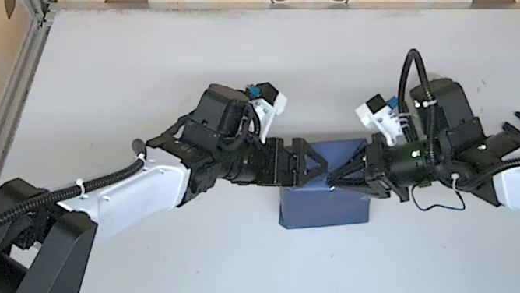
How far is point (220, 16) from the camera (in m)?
1.213
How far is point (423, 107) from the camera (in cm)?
70.0
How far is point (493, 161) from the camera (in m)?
0.636
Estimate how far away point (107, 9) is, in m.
1.236
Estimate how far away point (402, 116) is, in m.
0.821
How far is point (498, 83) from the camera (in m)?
1.100
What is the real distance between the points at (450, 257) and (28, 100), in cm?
80.6
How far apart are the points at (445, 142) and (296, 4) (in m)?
0.626
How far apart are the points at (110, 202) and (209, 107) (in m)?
0.215
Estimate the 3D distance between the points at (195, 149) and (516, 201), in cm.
36.7
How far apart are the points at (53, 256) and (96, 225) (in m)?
0.039
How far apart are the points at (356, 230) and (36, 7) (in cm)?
82.4
